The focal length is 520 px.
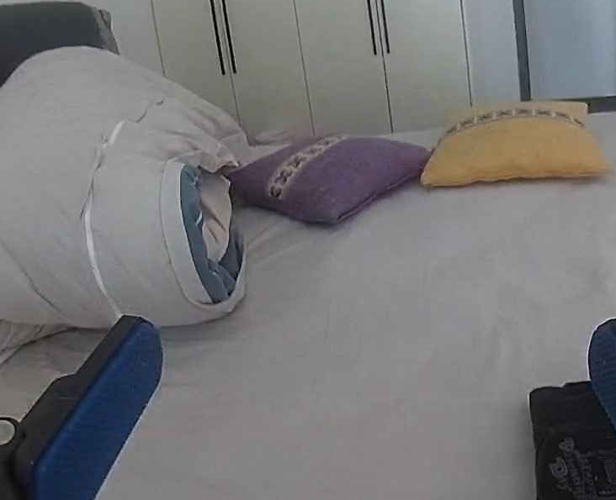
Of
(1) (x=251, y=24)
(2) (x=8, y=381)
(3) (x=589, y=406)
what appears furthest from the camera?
(1) (x=251, y=24)

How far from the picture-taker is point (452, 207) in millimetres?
1035

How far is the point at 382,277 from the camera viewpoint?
2.813ft

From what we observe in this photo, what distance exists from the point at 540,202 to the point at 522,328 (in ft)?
1.38

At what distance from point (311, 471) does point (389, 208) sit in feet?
2.23

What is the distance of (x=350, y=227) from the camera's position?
1051 mm

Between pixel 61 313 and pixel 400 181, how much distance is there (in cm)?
74.3

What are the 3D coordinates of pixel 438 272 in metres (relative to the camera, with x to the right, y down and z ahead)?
(0.213, 0.039, 0.832)

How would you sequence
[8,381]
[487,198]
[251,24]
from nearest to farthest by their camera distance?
[8,381] → [487,198] → [251,24]

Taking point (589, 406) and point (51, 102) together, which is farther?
point (51, 102)

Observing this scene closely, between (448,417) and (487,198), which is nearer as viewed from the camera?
(448,417)

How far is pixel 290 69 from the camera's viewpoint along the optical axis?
89.59 inches

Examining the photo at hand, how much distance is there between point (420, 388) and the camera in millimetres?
605

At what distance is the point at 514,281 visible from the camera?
0.76 m

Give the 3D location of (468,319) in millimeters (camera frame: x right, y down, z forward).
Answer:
(222, 102, 703)

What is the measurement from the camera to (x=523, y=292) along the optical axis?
2.382 ft

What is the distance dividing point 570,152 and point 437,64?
131.4cm

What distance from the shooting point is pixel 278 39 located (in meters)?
2.21

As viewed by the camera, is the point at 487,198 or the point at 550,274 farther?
the point at 487,198

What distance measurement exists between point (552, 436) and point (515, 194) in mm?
672

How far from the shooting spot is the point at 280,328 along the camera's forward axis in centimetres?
78.9

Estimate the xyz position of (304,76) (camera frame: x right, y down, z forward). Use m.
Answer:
(-0.029, -0.788, 2.282)

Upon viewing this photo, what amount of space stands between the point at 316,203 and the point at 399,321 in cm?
38.8
